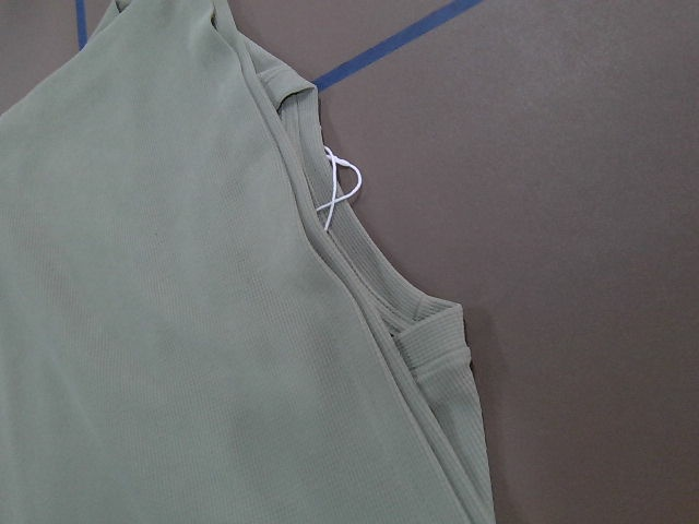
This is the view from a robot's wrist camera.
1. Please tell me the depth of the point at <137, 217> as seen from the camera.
That's 33.8 cm.
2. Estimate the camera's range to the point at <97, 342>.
That's 32.4 cm.
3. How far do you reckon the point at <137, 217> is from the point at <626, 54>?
Roughly 29.9 cm.
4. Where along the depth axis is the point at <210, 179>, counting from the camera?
About 31.9 cm from the camera.
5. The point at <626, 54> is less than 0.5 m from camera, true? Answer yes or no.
Yes.
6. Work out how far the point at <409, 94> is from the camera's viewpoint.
27.8 cm or so.
